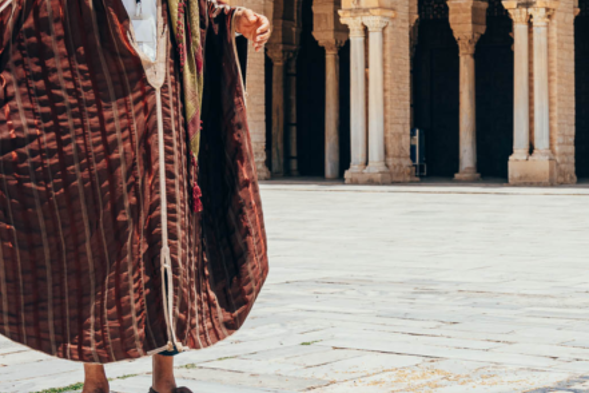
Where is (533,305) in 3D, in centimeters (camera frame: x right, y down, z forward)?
(114, 52, 583)

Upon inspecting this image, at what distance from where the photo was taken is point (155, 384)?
3701mm

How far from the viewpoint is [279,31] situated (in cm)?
2463

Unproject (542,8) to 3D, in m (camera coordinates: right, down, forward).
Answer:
(3.80, -2.89, 18.67)

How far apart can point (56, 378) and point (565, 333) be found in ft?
6.55

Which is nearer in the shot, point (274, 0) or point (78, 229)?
point (78, 229)

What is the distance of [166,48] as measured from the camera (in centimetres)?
373

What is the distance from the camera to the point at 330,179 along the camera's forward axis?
23220mm

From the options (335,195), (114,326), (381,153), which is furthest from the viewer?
(381,153)

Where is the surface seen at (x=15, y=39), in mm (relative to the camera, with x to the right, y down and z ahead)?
(-803, -457, 3705)

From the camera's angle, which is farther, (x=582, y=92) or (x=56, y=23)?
(x=582, y=92)

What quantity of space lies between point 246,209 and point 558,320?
2.03 meters

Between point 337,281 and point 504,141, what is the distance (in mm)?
18393

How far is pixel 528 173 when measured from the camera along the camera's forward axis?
1907 centimetres

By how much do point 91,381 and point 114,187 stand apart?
0.55 m

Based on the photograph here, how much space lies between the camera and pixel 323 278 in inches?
283

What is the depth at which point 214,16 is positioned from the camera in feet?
13.1

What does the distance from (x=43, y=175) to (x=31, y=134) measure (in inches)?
4.9

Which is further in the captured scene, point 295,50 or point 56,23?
point 295,50

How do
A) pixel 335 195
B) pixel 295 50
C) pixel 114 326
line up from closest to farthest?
pixel 114 326 < pixel 335 195 < pixel 295 50

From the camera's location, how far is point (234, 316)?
12.5 ft

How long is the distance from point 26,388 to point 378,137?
16598mm

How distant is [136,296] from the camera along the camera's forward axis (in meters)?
3.64
